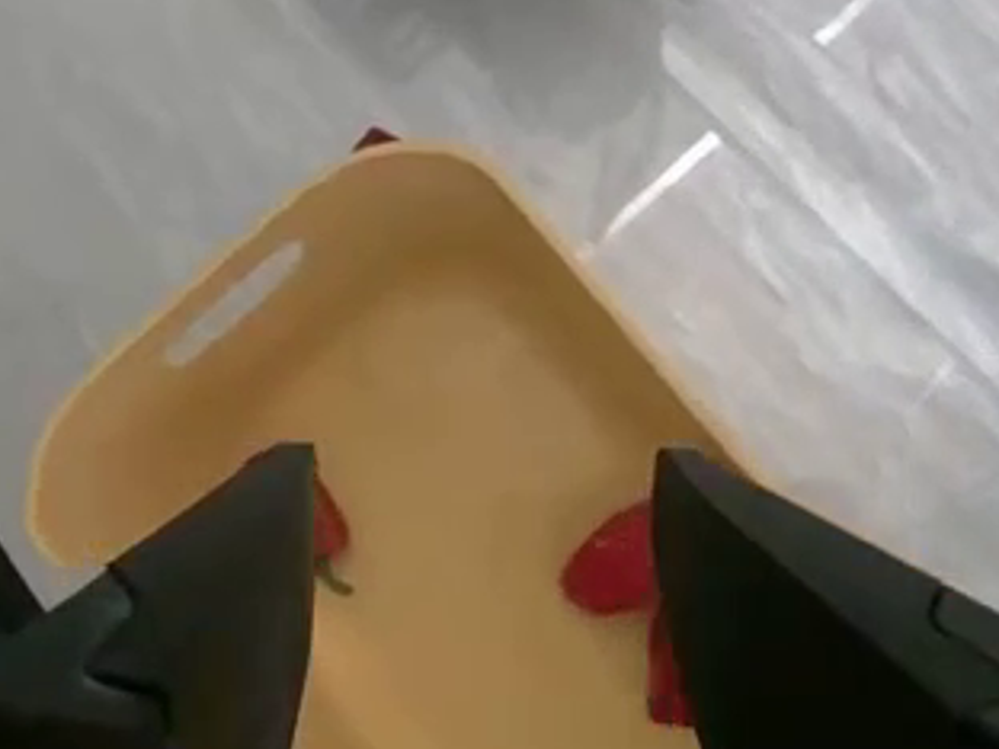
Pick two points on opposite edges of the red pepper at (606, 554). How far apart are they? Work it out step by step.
Physical size ~ 2.4 cm
Opposite edges: (604, 522), (610, 612)
Apparent size = sqrt((610 - 604)**2 + (612 - 522)**2) = 90 px
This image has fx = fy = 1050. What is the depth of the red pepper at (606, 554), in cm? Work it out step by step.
Depth = focal length * physical size / apparent size = 1050 * 2.4 / 90 = 28.0 cm
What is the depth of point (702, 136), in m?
0.30
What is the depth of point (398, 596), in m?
0.31
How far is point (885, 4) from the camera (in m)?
0.30
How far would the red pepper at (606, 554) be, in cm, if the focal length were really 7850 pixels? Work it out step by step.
Depth = focal length * physical size / apparent size = 7850 * 2.4 / 90 = 209.3 cm
